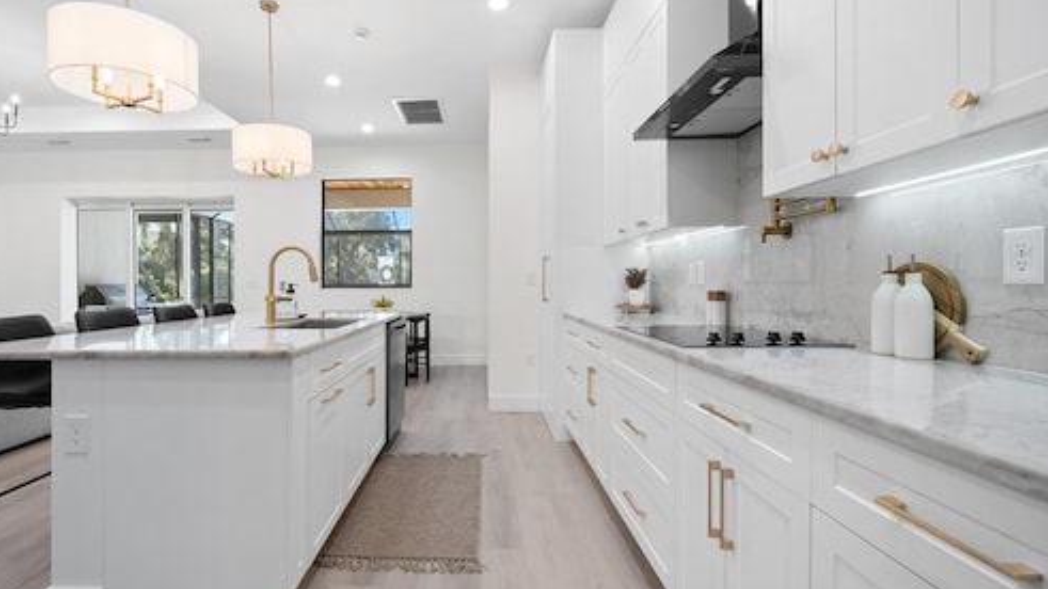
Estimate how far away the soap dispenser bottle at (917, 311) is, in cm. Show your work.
Edges: (914, 272), (914, 360)
Physical size ≈ 22.5 cm
Size in pixels = 360 − 272 = 88 px
Focal length ≈ 530 px
Depth = focal length × physical size ÷ size in pixels = 530 × 22.5 ÷ 88 = 135.5 cm
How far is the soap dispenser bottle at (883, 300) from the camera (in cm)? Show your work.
Edges: (887, 256), (879, 355)
Physical size ≈ 27.1 cm
Size in pixels = √((887 − 879)² + (355 − 256)²) = 99 px
Depth = focal length × physical size ÷ size in pixels = 530 × 27.1 ÷ 99 = 145.1 cm
